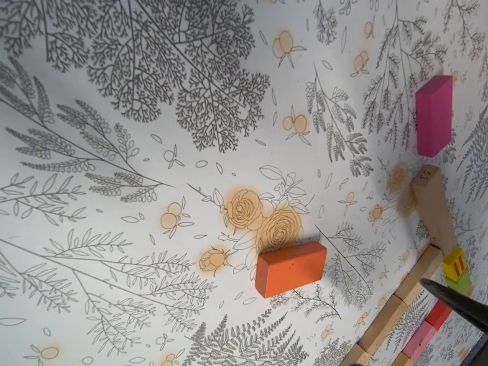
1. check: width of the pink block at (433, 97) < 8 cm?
yes
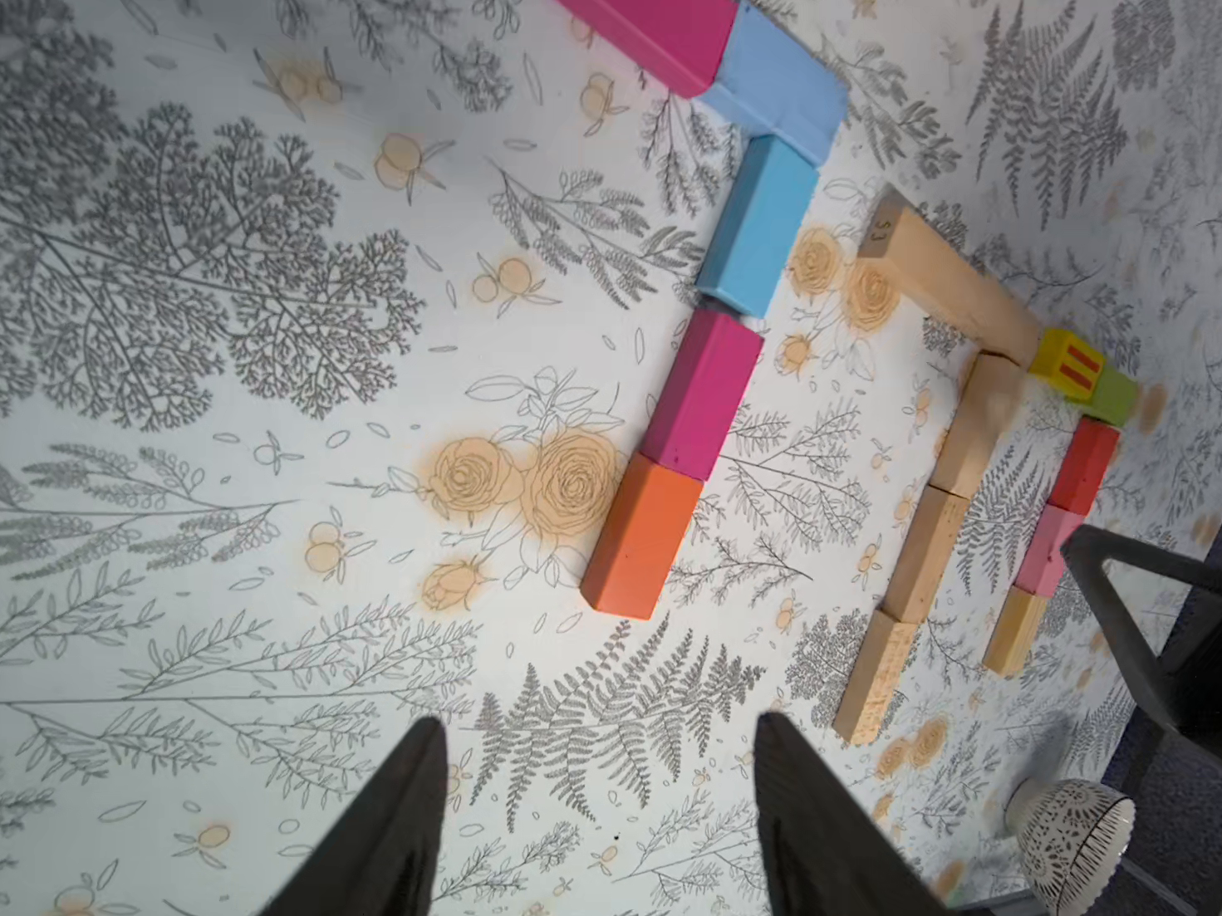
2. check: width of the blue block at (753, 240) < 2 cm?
no
